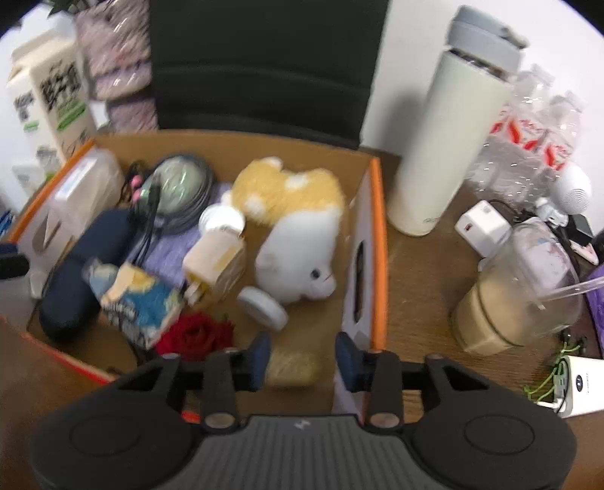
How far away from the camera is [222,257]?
0.651 ft

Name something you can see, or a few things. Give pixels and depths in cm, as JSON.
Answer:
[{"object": "thermos", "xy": [453, 150], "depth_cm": 19.1}, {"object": "plush toy", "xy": [292, 225], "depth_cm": 21.0}, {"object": "red rose", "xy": [196, 335], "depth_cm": 17.4}, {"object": "yellow labelled block", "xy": [292, 366], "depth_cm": 18.4}]

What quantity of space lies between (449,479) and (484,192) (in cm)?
43.1

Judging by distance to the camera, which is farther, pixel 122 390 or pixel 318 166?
pixel 318 166

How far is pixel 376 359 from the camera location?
96mm

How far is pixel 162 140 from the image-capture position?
238mm

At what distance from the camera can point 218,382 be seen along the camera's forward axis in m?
0.073

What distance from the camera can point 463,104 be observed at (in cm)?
15.7

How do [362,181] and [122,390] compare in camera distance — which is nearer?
[122,390]

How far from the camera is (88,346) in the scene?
0.600 feet

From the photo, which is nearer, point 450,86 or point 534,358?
point 450,86

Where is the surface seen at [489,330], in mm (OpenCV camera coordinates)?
(144, 44, 180)

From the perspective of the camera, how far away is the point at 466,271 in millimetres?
265

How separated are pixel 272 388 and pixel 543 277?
0.208 meters

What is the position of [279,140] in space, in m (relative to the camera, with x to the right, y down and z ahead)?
(-0.021, -0.119, 0.234)

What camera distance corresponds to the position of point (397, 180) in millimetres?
257

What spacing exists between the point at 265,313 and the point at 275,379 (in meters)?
0.046

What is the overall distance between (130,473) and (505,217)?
17.73 inches
